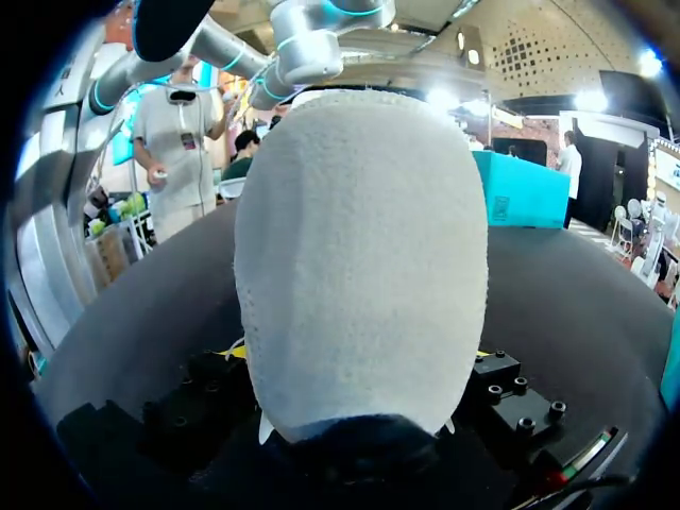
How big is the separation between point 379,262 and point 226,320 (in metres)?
0.164

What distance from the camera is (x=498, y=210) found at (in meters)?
0.352

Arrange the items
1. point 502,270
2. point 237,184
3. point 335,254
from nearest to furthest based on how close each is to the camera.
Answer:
point 335,254 < point 502,270 < point 237,184

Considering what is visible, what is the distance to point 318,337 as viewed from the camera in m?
0.046

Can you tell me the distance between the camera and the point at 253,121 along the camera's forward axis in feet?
12.678

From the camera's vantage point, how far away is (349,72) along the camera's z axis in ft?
14.326

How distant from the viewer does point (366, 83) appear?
4.532 meters

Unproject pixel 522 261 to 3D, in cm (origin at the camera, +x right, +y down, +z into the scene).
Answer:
(22.2, 0.1, 23.8)

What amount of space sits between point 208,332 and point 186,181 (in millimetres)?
972

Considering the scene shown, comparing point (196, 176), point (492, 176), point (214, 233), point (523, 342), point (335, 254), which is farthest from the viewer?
point (196, 176)

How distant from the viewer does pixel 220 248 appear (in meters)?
0.298

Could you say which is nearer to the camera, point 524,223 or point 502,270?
point 502,270

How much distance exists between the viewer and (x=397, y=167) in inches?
1.74

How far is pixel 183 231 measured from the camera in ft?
1.301

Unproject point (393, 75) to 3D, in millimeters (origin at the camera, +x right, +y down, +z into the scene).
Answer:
(1002, -4834, 4291)

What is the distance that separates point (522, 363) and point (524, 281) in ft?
0.413

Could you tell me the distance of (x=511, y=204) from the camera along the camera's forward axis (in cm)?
34.8

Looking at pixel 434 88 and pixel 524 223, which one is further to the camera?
pixel 434 88

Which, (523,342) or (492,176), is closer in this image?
(523,342)

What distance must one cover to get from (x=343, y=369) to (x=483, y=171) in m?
0.419

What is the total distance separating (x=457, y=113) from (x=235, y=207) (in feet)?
18.963

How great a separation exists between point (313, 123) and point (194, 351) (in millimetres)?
166

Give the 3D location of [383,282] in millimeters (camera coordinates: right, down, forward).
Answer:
(6, 4, 46)
